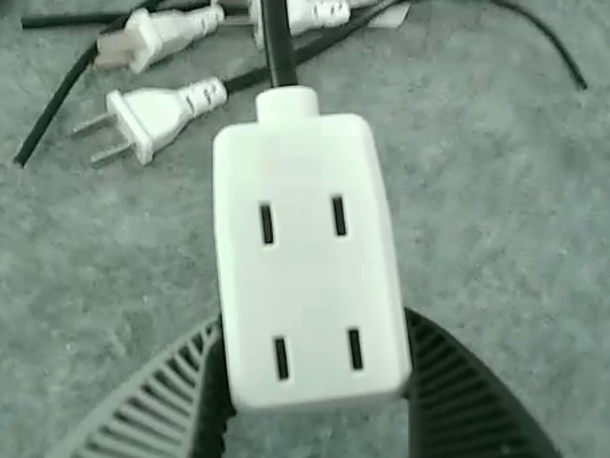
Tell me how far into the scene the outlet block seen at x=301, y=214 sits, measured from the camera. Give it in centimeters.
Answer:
10.6
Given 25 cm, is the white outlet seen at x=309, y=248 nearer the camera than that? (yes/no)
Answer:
yes
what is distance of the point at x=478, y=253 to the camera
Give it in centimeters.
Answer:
20.8
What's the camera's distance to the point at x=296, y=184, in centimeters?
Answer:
10.7
